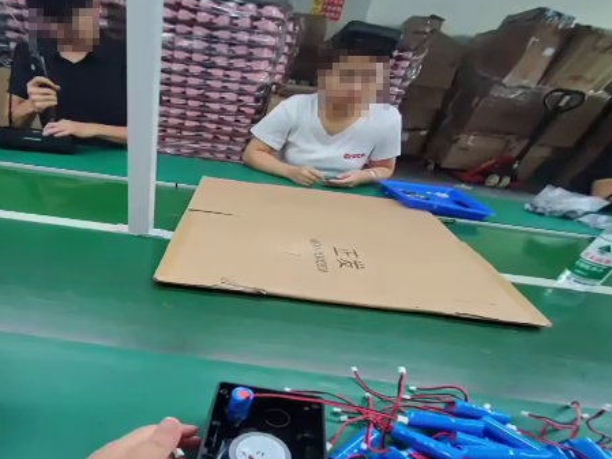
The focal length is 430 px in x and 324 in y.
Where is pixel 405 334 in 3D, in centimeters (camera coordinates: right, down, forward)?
(14.0, 19.6, 61.8)

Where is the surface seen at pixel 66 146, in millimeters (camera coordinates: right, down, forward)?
(-721, -335, 1310)

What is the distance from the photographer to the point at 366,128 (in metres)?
1.443

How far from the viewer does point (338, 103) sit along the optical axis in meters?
1.397

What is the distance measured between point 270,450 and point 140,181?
62.4 cm

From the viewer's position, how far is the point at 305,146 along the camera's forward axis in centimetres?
154.0

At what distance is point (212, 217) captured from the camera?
953 mm

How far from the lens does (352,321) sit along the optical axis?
61.6cm

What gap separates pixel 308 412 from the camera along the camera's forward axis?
356 mm

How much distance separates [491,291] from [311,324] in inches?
14.99

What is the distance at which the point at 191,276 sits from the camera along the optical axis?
0.632m

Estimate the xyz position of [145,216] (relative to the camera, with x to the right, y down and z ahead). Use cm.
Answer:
(-29.1, -3.6, 77.7)

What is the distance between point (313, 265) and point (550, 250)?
1.739 m

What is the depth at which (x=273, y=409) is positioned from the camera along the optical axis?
342 millimetres

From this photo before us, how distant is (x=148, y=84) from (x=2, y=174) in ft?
3.160

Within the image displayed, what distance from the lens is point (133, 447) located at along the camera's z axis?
237mm
